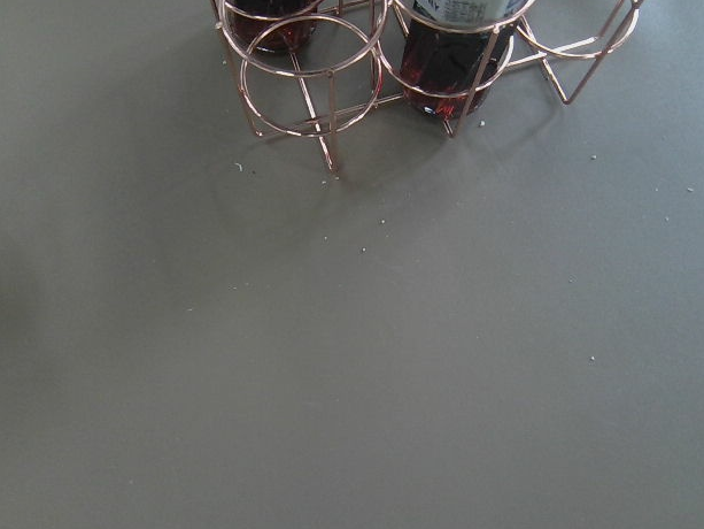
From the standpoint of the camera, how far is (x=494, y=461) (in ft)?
1.069

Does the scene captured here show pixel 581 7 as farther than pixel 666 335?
Yes

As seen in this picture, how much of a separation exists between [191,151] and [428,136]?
0.170 meters

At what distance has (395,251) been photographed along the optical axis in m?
0.361

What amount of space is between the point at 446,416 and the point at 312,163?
19.2 centimetres

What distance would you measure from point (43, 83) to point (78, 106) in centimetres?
3.5

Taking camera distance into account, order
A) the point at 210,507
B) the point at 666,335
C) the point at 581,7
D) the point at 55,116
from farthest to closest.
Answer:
the point at 581,7 → the point at 55,116 → the point at 666,335 → the point at 210,507

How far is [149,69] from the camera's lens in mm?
396

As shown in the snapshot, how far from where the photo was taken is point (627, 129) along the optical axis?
0.388m

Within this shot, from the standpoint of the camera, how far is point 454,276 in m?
0.357

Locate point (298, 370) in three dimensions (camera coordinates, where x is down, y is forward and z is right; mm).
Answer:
(68, 339, -34)

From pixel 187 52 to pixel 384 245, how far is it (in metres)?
0.209

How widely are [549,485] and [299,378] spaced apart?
0.165m

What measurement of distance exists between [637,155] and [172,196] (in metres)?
0.330

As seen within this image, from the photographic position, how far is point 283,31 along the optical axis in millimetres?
366

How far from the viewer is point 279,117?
38.6 cm

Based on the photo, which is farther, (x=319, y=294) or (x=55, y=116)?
(x=55, y=116)

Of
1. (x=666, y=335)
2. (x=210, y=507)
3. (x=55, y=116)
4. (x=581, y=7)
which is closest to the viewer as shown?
(x=210, y=507)

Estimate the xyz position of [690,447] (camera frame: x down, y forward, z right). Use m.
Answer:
(0.113, 0.328, 0.209)

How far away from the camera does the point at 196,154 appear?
14.90 inches

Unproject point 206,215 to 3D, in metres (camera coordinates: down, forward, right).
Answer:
(-0.033, 0.366, -0.100)

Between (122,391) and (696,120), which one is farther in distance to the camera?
(696,120)

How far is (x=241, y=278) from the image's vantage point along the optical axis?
35.5 cm
